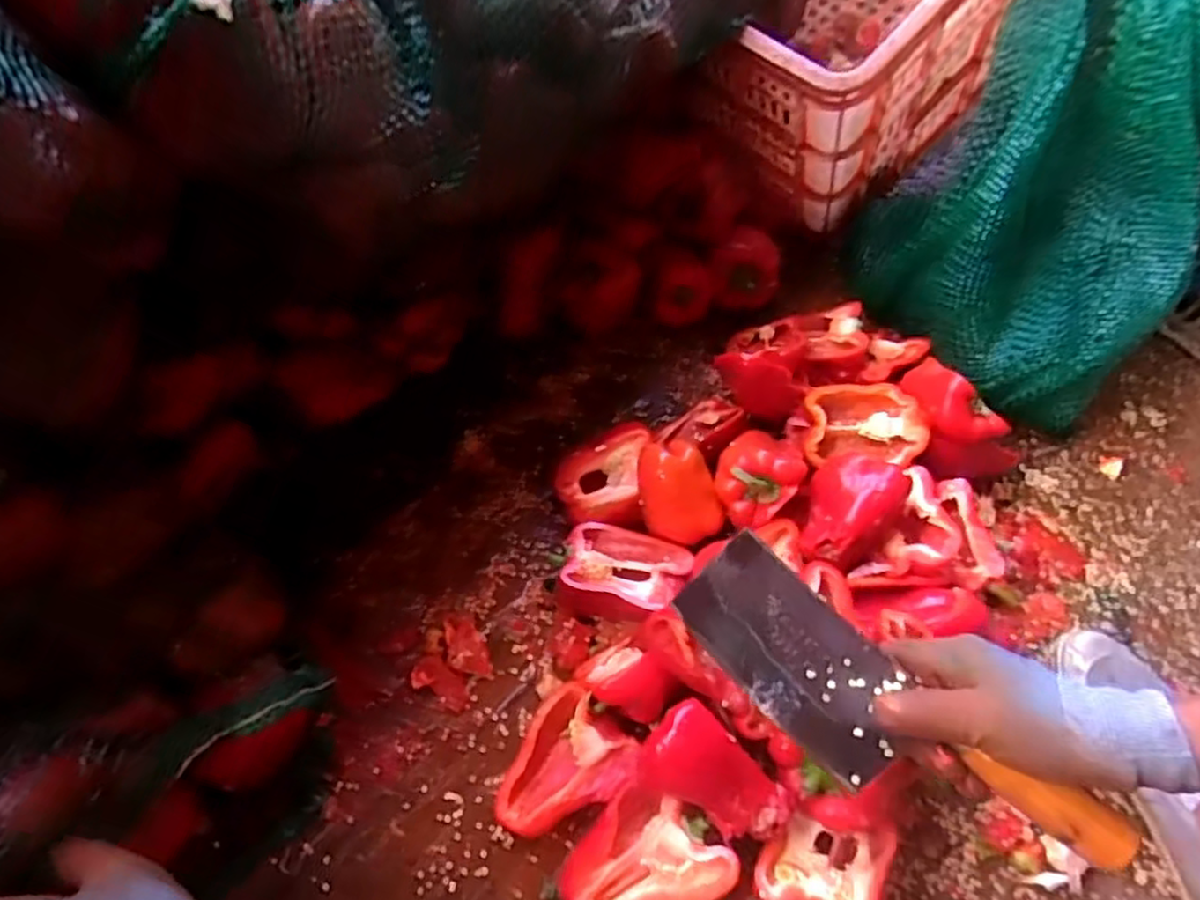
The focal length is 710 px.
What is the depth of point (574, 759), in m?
0.511
